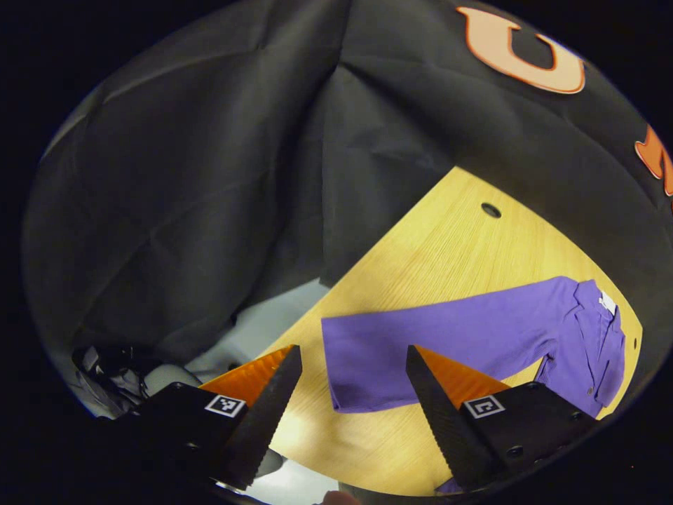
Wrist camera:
Along the camera's viewing axis, the light wooden table seen at [439, 259] is 32 cm out.
The depth of the spot at pixel [475, 294] is 28 cm.
The depth of the spot at pixel [182, 151] is 34 cm.
